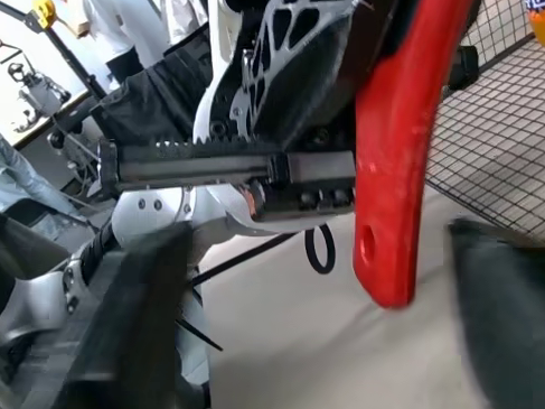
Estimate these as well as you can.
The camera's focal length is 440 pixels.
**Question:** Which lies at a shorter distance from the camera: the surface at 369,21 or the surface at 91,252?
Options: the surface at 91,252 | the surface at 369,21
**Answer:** the surface at 369,21

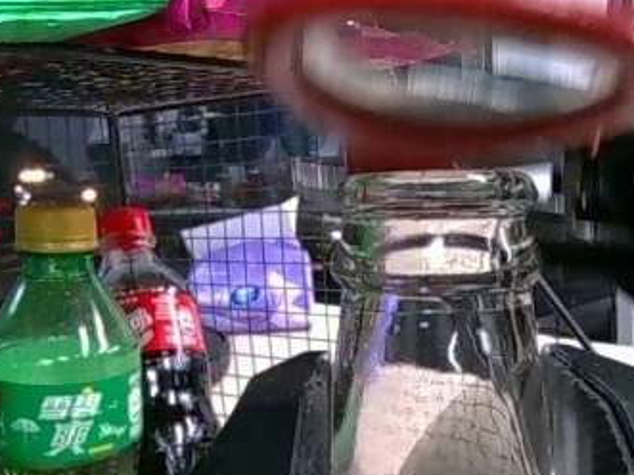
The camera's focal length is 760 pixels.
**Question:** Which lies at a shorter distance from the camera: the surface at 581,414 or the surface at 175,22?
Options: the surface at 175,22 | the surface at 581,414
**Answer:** the surface at 581,414

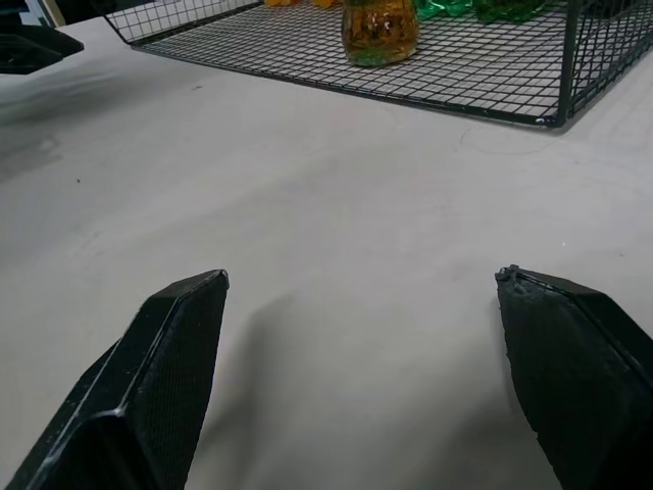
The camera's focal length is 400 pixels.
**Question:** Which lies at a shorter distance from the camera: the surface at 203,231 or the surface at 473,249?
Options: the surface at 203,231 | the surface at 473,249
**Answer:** the surface at 473,249

